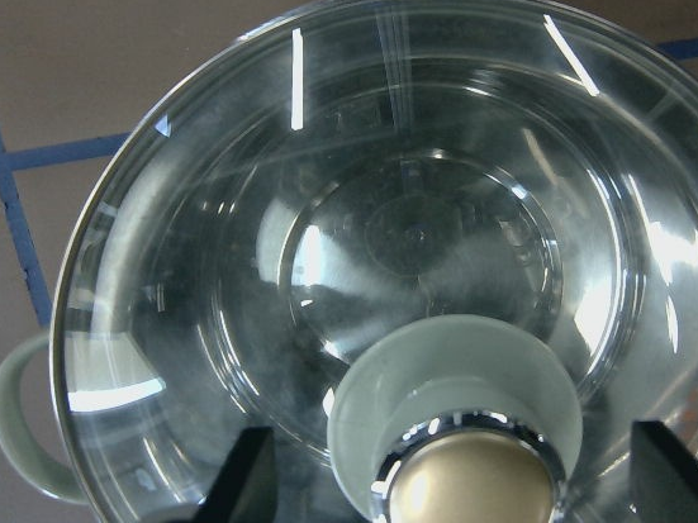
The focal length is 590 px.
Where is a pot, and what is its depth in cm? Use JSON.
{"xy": [406, 152], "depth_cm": 26.0}
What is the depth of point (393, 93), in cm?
21.0
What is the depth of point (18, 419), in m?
0.203
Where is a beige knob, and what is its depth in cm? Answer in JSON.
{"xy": [468, 478], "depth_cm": 13.3}
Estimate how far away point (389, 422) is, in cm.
14.8
